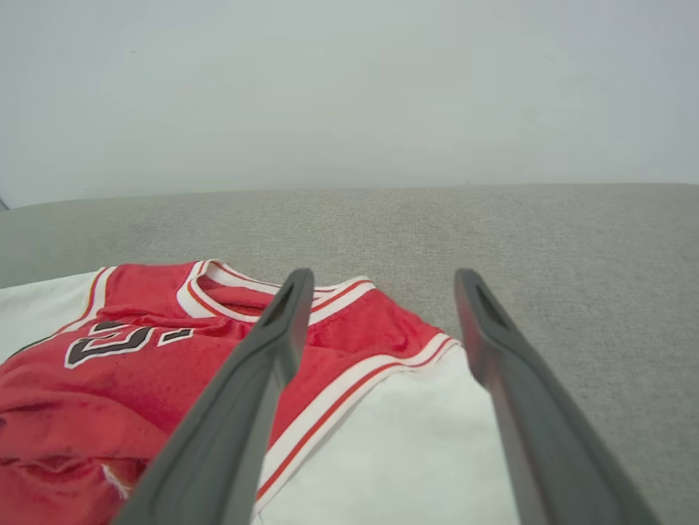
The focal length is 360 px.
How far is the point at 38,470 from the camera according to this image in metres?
0.175

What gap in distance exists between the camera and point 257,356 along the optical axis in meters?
0.079

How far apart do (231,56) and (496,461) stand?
1.936 feet

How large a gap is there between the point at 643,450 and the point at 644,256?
0.555 ft

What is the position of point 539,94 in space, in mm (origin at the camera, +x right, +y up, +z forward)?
(264, 235, 470)

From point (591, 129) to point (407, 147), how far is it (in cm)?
27.0

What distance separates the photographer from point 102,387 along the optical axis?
0.195 metres

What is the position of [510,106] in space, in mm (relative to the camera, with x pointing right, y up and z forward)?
(229, 224, 487)

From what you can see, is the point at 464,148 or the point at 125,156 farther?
the point at 125,156

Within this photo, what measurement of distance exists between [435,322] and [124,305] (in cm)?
23.8

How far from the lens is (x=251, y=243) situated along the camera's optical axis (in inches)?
14.27

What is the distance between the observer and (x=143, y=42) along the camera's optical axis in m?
0.542

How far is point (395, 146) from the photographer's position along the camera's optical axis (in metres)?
0.560

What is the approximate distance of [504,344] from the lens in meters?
0.076

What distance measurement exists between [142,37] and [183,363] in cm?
55.5

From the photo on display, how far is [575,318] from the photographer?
23.5 cm

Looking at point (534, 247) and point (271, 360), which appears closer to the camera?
point (271, 360)

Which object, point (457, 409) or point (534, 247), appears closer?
point (457, 409)

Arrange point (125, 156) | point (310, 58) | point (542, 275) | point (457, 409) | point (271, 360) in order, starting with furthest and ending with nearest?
point (125, 156) > point (310, 58) > point (542, 275) > point (457, 409) > point (271, 360)

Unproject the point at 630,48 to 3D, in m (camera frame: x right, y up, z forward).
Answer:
(0.358, 0.274, 0.411)

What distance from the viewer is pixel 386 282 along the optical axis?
28.8 cm

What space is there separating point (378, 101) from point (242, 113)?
222mm

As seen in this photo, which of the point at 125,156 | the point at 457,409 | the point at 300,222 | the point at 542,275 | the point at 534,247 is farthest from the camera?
the point at 125,156
